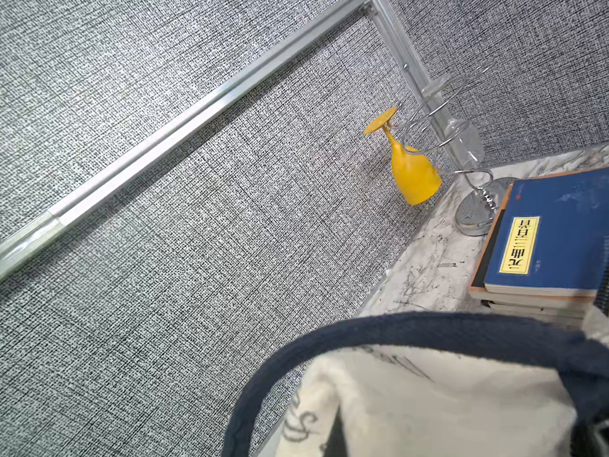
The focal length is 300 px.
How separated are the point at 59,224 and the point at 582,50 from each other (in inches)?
33.87

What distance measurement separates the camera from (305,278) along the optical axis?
0.63m

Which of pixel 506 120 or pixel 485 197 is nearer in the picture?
pixel 485 197

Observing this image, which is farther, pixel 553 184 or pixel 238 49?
pixel 238 49

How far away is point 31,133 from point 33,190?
0.243 ft

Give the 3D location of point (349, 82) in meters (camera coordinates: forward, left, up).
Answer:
(0.686, -0.111, 0.319)

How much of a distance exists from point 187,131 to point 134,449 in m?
0.48

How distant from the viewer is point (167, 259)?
546 millimetres

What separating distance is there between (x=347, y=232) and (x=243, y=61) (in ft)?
1.26

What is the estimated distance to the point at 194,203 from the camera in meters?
0.56

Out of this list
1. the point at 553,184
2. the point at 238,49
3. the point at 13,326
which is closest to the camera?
the point at 553,184

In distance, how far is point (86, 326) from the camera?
0.50 metres

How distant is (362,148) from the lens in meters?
0.69

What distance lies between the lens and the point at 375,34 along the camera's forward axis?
71.6cm

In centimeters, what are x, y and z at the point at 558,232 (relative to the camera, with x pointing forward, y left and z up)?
(29.8, -29.3, -0.4)

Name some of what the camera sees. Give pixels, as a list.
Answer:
- cloth (425, 419)

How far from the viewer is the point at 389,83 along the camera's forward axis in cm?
72.9

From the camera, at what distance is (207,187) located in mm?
570
